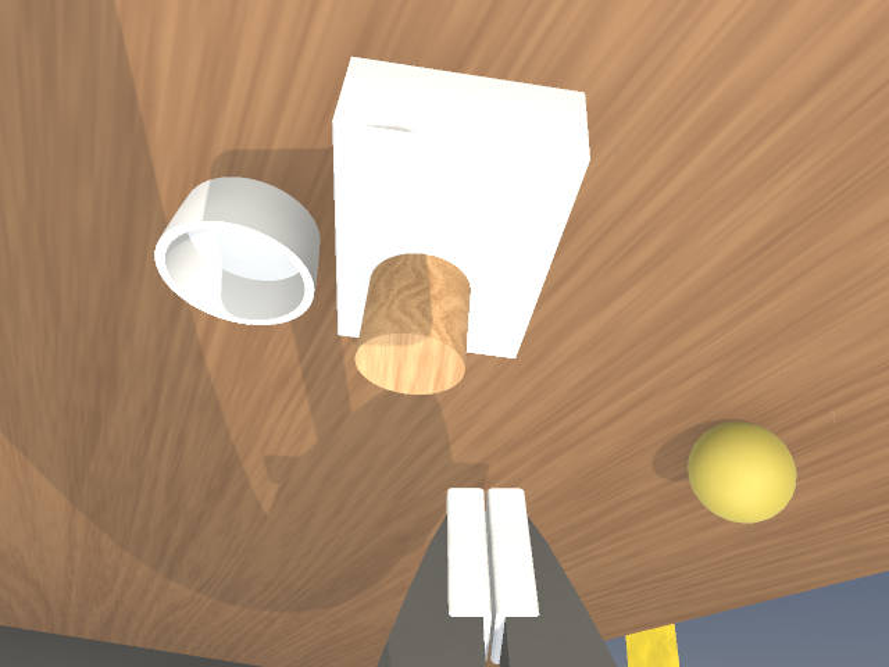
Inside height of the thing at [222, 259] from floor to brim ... 0.6 inches
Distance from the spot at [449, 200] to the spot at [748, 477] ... 6.6 inches
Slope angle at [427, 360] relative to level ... 0 deg
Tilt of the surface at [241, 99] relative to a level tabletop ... 0 deg
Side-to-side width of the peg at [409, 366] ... 1.1 inches
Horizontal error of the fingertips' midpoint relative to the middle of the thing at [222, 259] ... 3.0 inches
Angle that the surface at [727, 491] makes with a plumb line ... 42 deg
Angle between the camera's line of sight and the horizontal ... 36 deg
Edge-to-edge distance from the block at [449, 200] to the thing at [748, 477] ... 4.1 inches
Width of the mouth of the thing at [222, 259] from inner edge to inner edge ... 1.6 inches
